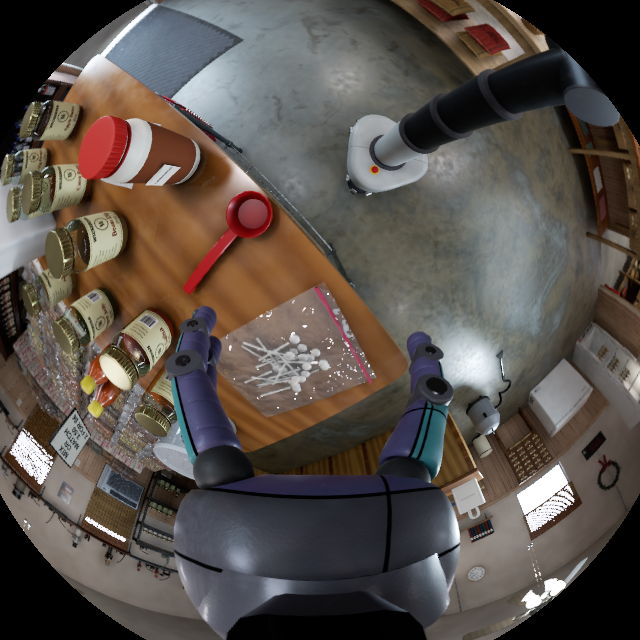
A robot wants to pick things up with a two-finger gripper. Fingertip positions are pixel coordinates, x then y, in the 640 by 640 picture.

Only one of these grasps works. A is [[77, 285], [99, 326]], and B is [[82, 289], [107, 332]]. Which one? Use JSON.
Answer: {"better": "B", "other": "finger_hits_object"}

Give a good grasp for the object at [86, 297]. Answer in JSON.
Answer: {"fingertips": [[83, 289], [107, 332]]}

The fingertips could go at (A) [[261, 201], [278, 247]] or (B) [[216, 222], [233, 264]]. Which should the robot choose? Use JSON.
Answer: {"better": "B", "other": "finger_hits_object"}

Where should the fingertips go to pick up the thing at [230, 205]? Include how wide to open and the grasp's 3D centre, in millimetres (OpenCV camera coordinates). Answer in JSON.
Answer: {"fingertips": [[210, 237], [234, 255]], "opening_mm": 39, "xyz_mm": [-119, -90, 240]}

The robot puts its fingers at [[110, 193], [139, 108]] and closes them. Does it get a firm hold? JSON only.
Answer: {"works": true}

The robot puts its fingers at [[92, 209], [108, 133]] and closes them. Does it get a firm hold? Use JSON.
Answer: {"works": false, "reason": "slips"}

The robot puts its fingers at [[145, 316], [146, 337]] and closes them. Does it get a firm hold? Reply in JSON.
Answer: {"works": false, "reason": "blocked"}

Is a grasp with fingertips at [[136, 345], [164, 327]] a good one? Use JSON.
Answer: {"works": false, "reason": "blocked"}

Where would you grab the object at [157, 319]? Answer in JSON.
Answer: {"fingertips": [[135, 314], [167, 356]]}

